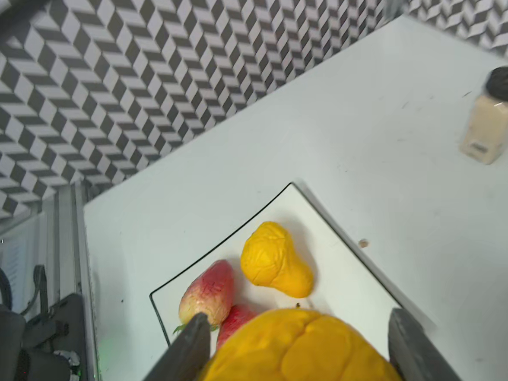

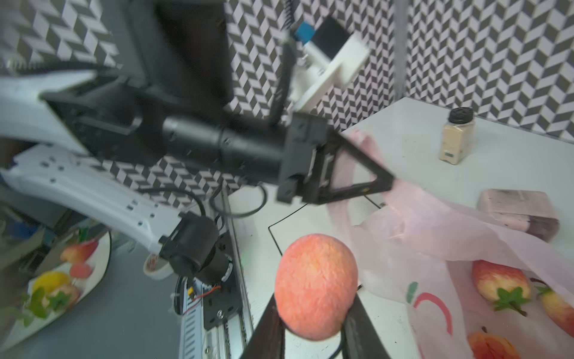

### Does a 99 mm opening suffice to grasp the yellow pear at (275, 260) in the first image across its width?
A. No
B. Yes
B

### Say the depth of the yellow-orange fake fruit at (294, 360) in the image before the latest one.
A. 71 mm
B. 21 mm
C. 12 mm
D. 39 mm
A

